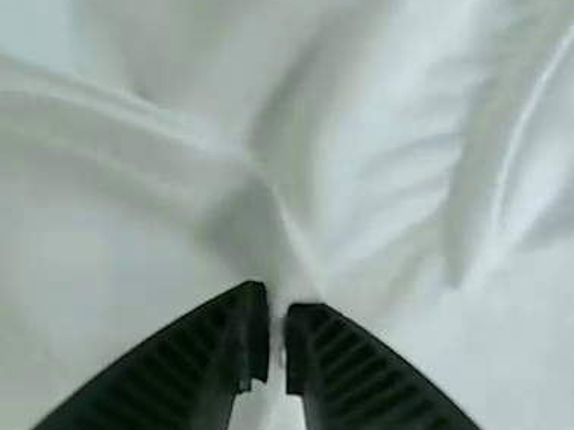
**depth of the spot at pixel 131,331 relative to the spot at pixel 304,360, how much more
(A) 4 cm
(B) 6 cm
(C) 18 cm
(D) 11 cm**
A

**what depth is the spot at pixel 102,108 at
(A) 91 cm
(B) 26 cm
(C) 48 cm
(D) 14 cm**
D

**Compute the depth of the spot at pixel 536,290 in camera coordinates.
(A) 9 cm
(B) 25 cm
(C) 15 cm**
C

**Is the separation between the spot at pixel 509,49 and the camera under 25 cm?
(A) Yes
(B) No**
A

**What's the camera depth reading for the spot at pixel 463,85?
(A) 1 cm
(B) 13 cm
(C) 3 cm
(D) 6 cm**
B

